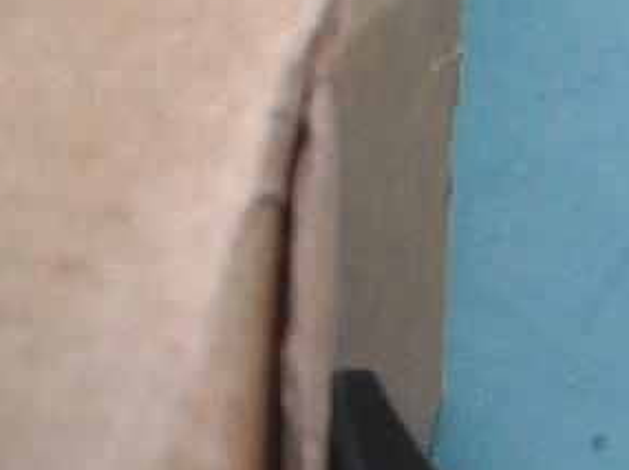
- depth check: the spot at x=340, y=398 vs the spot at x=455, y=347, which is farther
- The spot at x=455, y=347
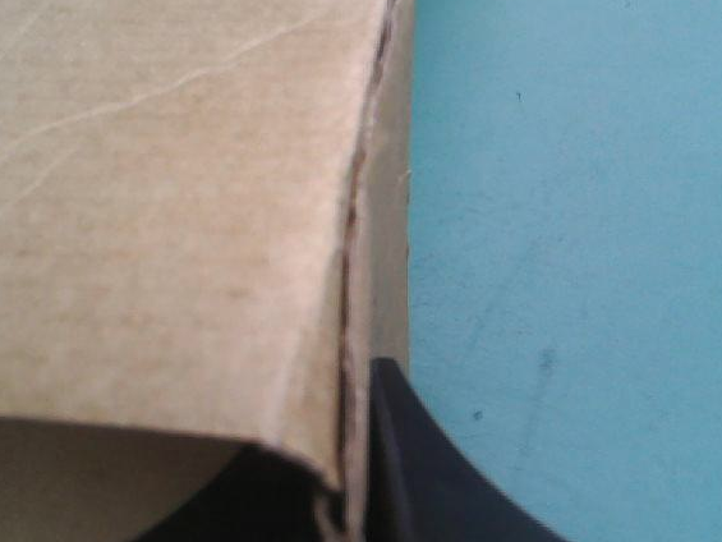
- depth check: the spot at x=522, y=399 vs the spot at x=570, y=171, which is farther
- The spot at x=570, y=171
